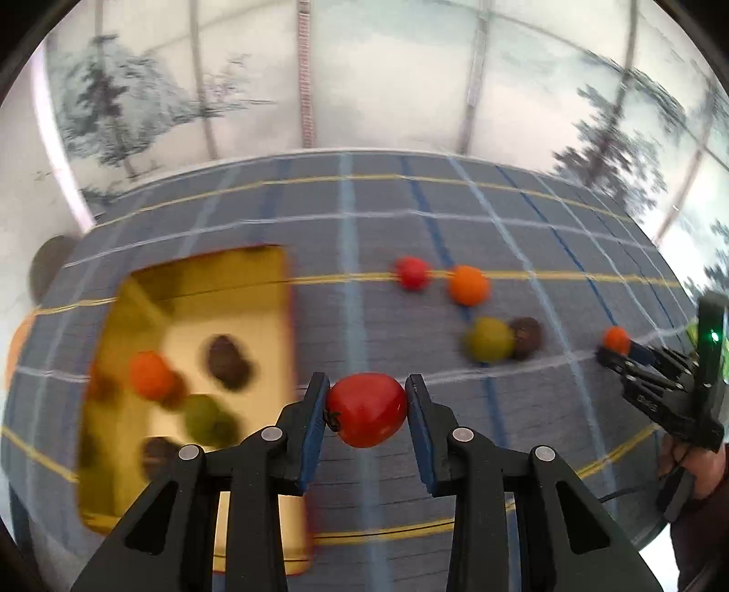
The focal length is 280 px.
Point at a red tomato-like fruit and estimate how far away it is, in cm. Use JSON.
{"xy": [367, 410], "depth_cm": 9.6}
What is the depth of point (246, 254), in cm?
22.3
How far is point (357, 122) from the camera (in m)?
0.713
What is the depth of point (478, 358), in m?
0.205
